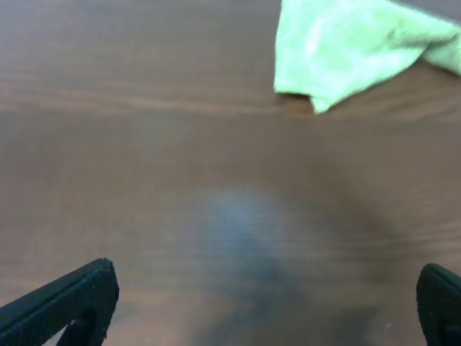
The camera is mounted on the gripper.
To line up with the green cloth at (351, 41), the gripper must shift right.
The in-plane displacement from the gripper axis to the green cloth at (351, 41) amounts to 3.4 inches right and 2.4 inches up.
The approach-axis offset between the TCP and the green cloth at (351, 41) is 10.6 inches.
